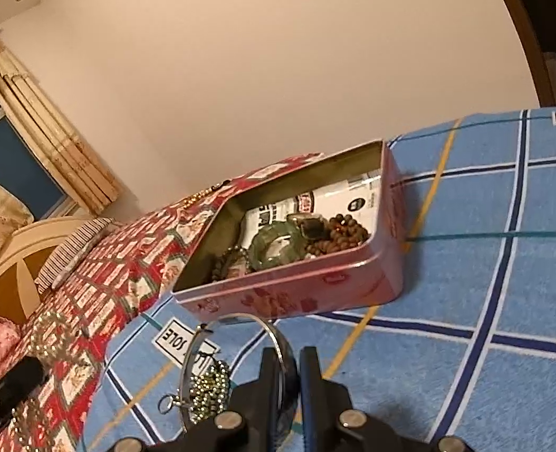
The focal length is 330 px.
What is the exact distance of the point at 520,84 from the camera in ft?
2.801

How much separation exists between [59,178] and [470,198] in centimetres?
236.4

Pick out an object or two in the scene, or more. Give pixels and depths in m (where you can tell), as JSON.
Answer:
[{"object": "silver bangle", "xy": [279, 337]}, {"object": "green bangle", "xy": [274, 244]}, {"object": "striped pillow", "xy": [74, 244], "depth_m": 1.682}, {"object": "curtained window", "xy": [2, 147]}, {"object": "bead chain", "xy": [208, 390]}]

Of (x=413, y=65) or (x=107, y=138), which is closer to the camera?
(x=413, y=65)

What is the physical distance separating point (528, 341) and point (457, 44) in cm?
120.1

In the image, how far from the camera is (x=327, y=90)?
1.346 metres

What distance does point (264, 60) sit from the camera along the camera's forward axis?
4.581 ft

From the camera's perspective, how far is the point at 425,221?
232 millimetres

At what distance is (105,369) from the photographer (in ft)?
0.983

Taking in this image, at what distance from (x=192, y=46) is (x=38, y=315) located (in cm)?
169.5

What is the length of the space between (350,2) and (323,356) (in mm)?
1287

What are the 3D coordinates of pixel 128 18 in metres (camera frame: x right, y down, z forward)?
(-0.907, -1.333, 1.551)

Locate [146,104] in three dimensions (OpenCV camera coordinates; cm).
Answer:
(-91.3, -88.1, 203.8)

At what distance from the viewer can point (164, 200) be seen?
246.1 centimetres

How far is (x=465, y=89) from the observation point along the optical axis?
3.320ft

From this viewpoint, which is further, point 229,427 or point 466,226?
point 466,226

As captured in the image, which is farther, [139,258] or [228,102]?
[228,102]

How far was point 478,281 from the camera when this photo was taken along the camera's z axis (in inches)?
6.33
